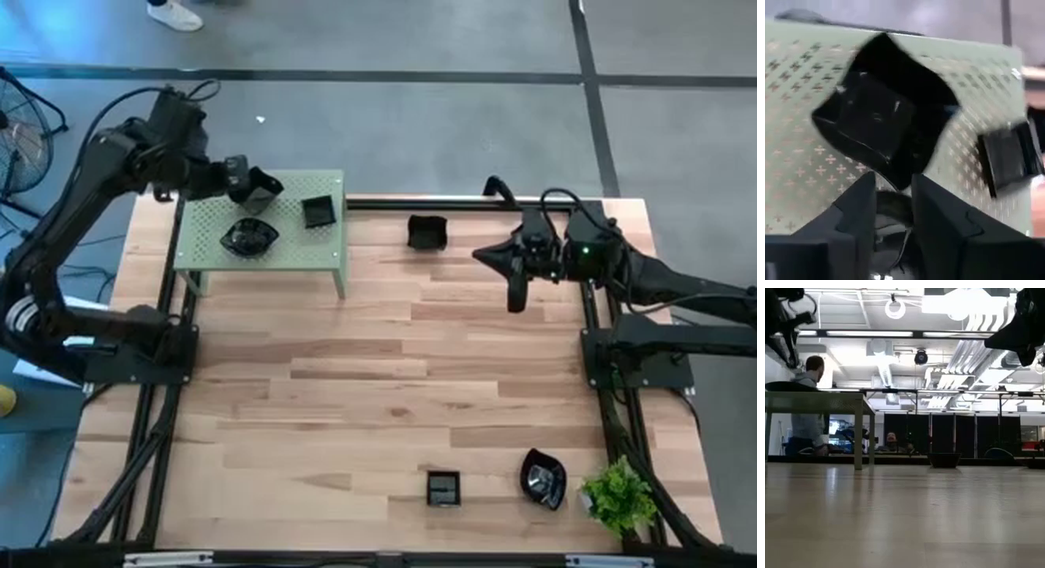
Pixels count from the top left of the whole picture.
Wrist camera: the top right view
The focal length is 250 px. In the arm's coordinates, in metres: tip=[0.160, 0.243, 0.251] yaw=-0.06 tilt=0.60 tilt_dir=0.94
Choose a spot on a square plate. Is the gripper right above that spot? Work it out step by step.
Square plate: at (1010, 156)
Going straight down, the gripper lands at: (846, 183)
Offset right in the image ~ 0.156 m
Offset up in the image ~ 0.023 m
Image right, in the arm's axes = (cos(yaw), sin(yaw)) = (cos(-0.06), sin(-0.06)) = (0.998, -0.060)
Image up, in the arm's axes = (-sin(yaw), cos(yaw)) = (0.060, 0.998)
Move = offset right * image right + offset up * image up = 0.156 * (0.998, -0.060) + 0.023 * (0.060, 0.998) = (0.157, 0.014) m
Target = tip + move = (0.160, 0.243) + (0.157, 0.014) = (0.317, 0.257) m
Distance to move = sqrt(0.157**2 + 0.014**2) = 0.158 m
Lined up (within 0.02 m)? 0.158 >= 0.02, so no
